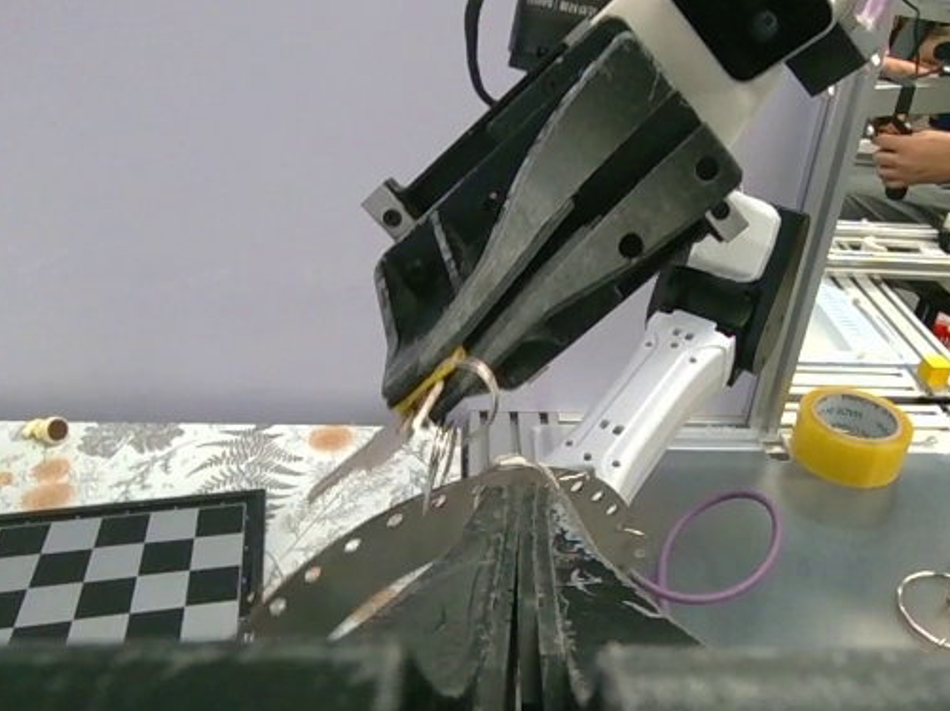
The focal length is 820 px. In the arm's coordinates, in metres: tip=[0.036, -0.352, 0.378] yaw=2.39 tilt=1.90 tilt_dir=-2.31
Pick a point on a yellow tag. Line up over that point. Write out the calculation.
Yellow tag: at (446, 366)
Spot straight below the gripper: below the image
Error right in the image ≈ -0.020 m
Error up in the image ≈ 0.048 m
Image right, in the arm's axes = (cos(yaw), sin(yaw)) = (cos(2.39), sin(2.39)) = (-0.731, 0.683)
Image up, in the arm's axes = (-sin(yaw), cos(yaw)) = (-0.683, -0.731)
Move = error right * image right + error up * image up = -0.020 * (-0.731, 0.683) + 0.048 * (-0.683, -0.731) = (-0.018, -0.049) m
New position = tip + move = (0.036, -0.352) + (-0.018, -0.049) = (0.018, -0.401) m
Length of the move = sqrt((-0.018)^2 + (-0.049)^2) = 0.052 m
Lined up before moving (within 0.02 m)? 0.052 >= 0.02, so no
